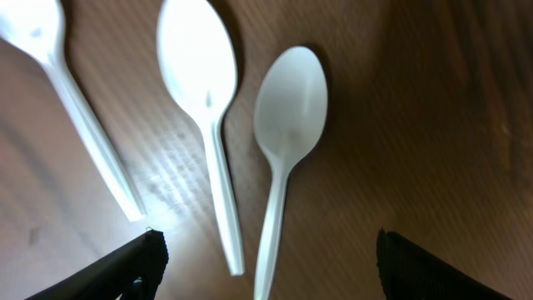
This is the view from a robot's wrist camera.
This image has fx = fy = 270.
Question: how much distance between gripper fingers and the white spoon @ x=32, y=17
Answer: About 16.3 cm.

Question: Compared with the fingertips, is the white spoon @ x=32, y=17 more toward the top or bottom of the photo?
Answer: Top.

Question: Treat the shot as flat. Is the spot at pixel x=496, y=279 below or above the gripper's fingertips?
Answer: Below.

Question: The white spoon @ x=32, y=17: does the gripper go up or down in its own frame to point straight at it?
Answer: Up.

